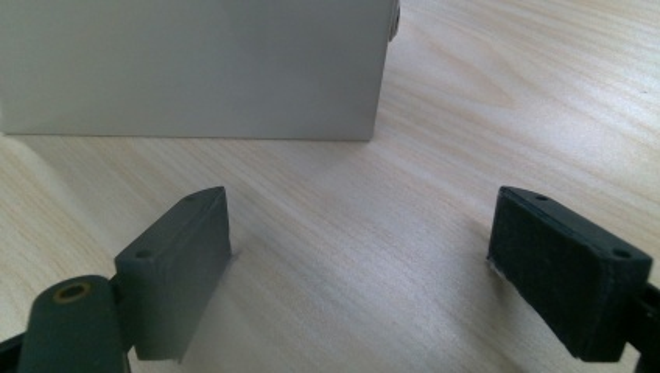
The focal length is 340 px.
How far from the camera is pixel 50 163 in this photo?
12.6cm

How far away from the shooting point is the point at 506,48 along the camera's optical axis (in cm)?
15.2

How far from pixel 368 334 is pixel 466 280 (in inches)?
1.36

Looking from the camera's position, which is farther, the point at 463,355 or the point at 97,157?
the point at 97,157

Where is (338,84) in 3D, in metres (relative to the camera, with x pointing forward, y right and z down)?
(0.102, 0.003, -0.031)

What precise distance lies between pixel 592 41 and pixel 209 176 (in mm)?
179

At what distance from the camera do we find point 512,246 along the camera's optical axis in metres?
0.081

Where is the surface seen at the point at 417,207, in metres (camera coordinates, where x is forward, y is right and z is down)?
(0.115, 0.030, 0.007)

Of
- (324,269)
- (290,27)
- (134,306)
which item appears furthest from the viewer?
(324,269)

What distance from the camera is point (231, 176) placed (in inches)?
4.82

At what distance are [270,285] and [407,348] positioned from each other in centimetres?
4.4

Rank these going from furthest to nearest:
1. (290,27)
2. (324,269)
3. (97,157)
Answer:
(97,157), (324,269), (290,27)

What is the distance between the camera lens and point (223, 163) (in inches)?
4.91

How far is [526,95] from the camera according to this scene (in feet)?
0.457

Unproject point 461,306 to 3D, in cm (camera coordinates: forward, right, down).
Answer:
(10.0, 3.9, 3.6)

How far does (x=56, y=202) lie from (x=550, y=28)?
0.721 feet

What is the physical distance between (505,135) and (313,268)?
88 mm

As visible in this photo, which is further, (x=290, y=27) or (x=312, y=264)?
(x=312, y=264)

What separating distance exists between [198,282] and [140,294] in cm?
1.5

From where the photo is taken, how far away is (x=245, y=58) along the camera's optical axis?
0.106m

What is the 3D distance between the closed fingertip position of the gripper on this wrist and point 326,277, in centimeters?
2.5

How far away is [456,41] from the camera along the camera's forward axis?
15.5 centimetres

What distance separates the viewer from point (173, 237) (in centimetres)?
6.7

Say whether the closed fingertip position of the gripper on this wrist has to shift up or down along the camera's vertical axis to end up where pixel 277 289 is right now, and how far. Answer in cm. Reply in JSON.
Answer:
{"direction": "down", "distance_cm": 2.5}

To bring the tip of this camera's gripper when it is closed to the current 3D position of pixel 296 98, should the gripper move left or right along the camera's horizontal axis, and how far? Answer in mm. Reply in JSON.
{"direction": "left", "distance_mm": 20}

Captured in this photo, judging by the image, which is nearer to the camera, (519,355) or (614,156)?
(519,355)

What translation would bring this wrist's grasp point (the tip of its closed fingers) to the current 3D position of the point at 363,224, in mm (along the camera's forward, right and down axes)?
(0, 3, 6)
